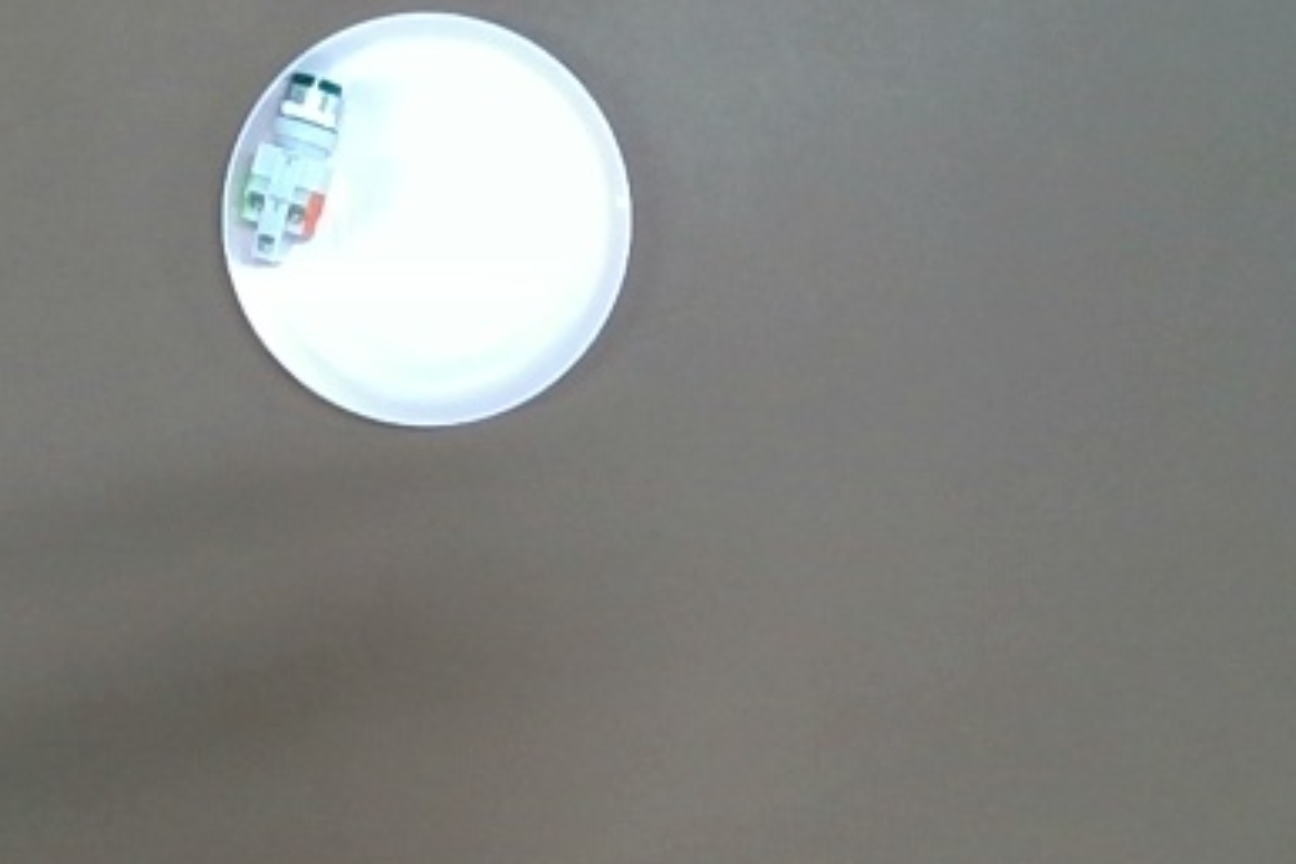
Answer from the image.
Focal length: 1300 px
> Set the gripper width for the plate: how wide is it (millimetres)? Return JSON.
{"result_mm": 186}
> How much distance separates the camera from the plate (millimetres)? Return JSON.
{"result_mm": 606}
